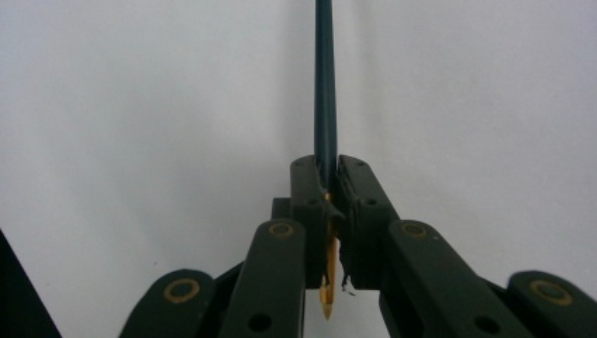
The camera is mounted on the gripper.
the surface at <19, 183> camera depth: 150mm
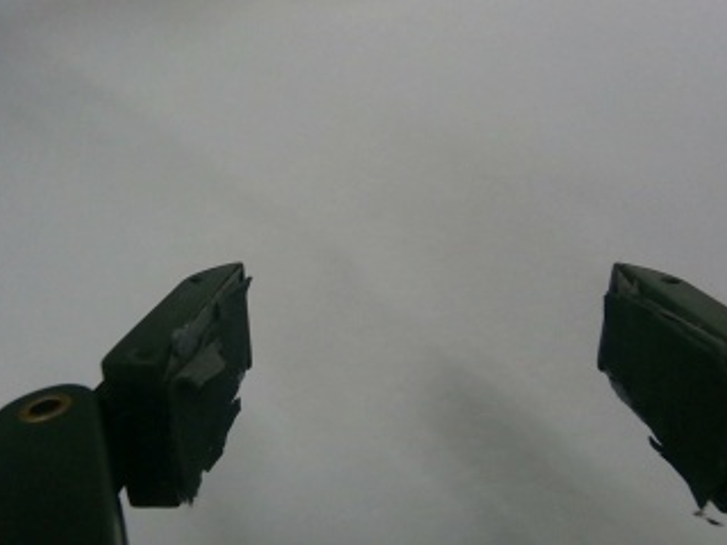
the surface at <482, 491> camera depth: 133mm
